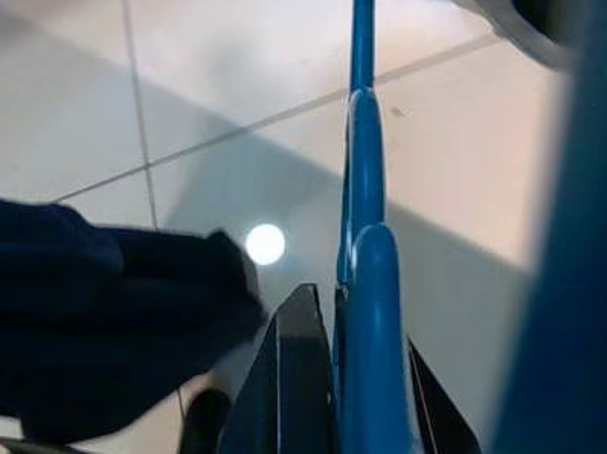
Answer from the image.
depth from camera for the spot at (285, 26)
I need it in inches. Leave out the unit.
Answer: 35.6
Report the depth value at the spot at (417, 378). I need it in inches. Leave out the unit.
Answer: 3.1
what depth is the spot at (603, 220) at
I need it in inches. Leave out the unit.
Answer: 3.2
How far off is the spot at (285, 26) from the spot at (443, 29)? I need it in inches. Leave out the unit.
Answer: 8.9
